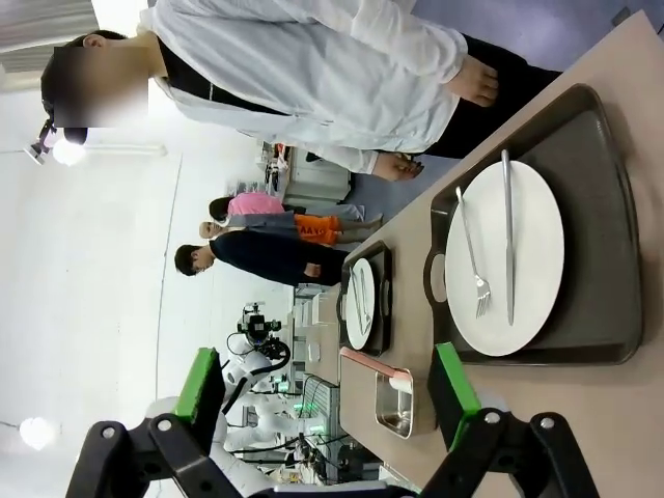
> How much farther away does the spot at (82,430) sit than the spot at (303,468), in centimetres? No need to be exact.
170
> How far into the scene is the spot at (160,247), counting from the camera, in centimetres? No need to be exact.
507
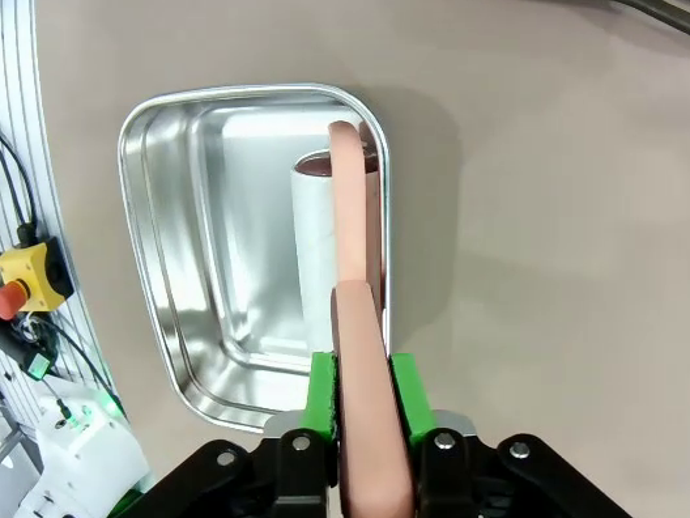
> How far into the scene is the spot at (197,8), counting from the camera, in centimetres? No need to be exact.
22
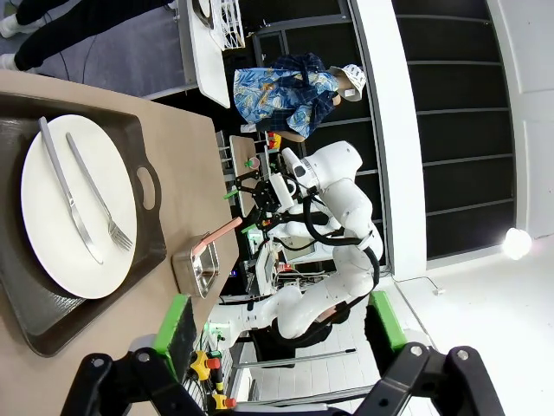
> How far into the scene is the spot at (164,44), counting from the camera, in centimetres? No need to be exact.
279
